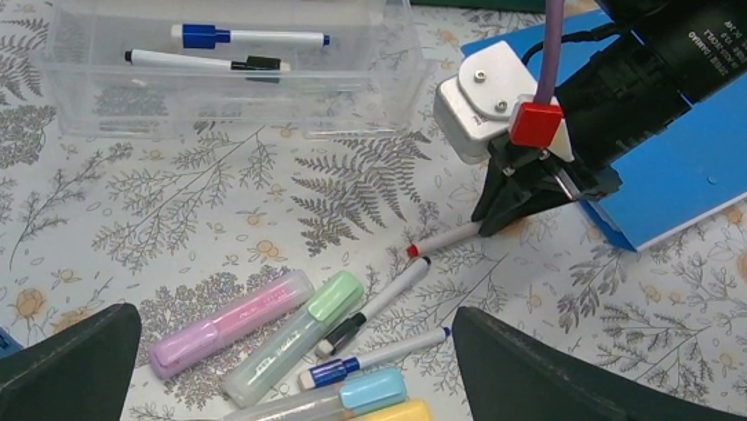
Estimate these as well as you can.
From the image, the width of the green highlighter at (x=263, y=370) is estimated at 2.3 centimeters.
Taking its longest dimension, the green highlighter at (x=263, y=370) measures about 11.5 centimeters.
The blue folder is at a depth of 46.1 centimeters.
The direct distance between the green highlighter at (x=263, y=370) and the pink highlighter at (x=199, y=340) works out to 4.6 centimeters.
